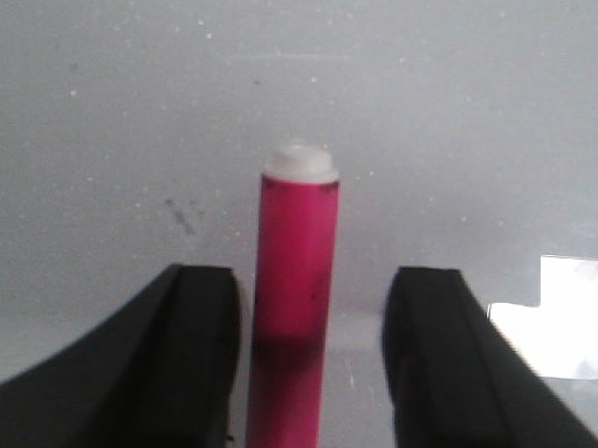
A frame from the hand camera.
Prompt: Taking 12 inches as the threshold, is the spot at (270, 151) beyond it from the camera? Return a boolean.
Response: false

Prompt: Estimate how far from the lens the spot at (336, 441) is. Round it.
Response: 6 inches

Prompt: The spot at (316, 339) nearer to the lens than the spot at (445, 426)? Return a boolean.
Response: false

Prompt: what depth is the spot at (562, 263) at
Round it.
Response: 5 inches

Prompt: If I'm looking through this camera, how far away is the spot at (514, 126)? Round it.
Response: 5 inches

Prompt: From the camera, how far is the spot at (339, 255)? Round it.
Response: 5 inches

